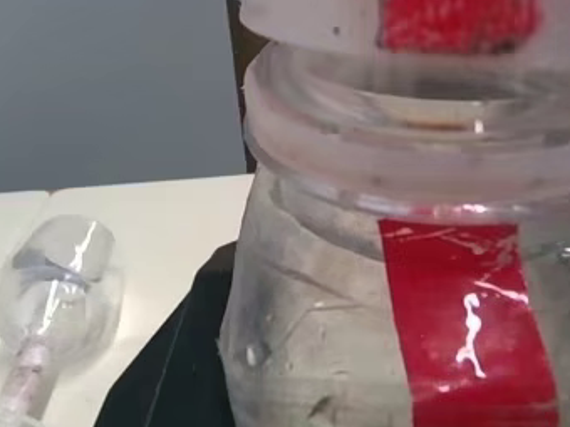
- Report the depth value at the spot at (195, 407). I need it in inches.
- Approximately 2.5 inches.
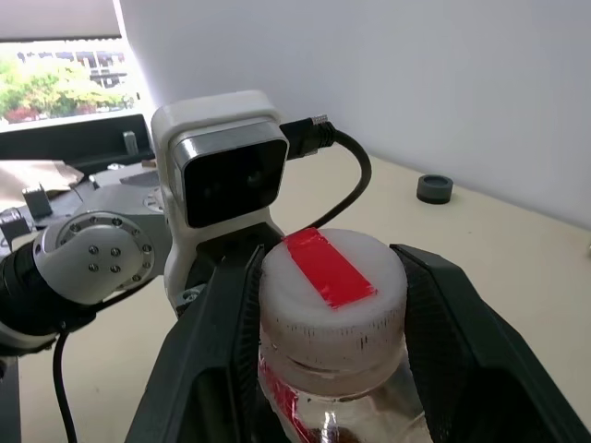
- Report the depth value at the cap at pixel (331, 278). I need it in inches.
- Approximately 3.4 inches.
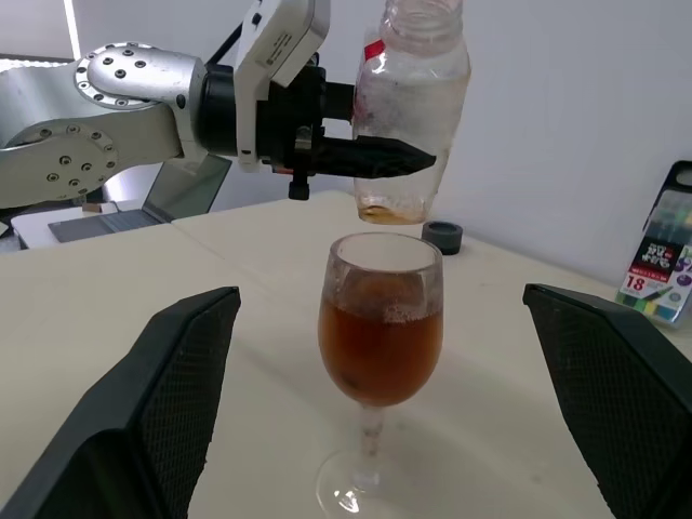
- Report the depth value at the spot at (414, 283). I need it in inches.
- Approximately 8.3 inches.
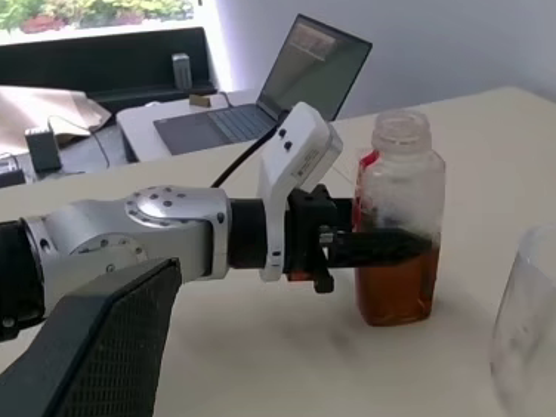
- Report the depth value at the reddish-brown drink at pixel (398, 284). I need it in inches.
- Approximately 15.6 inches.
